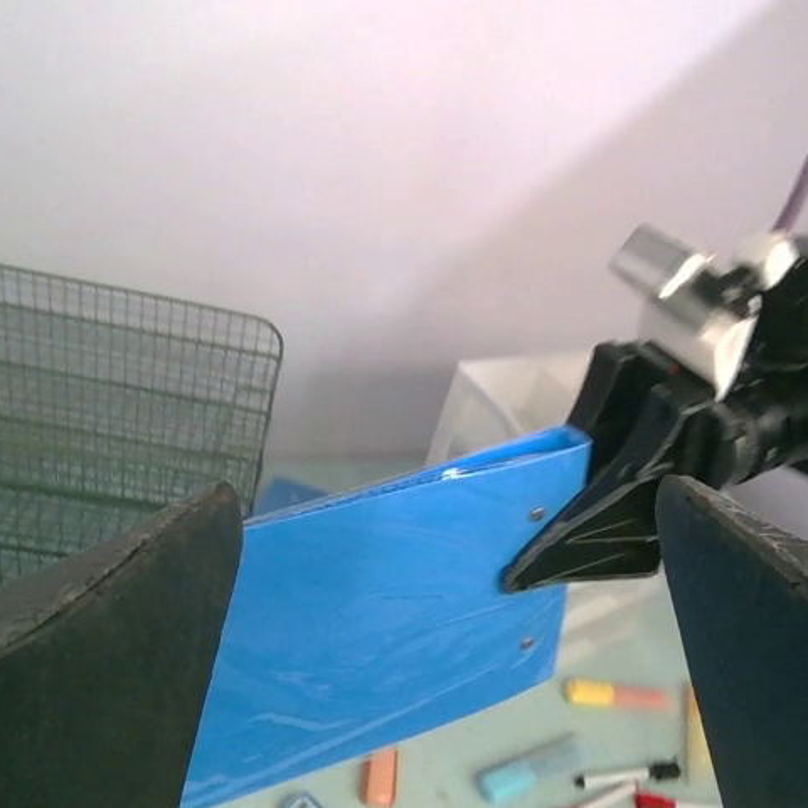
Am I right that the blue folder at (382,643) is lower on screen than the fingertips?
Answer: Yes.
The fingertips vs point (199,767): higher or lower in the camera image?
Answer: The fingertips are higher in the camera image.
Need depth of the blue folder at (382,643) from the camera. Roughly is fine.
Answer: The camera is 33 cm from the blue folder at (382,643).
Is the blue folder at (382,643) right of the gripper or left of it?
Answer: The answer is left.
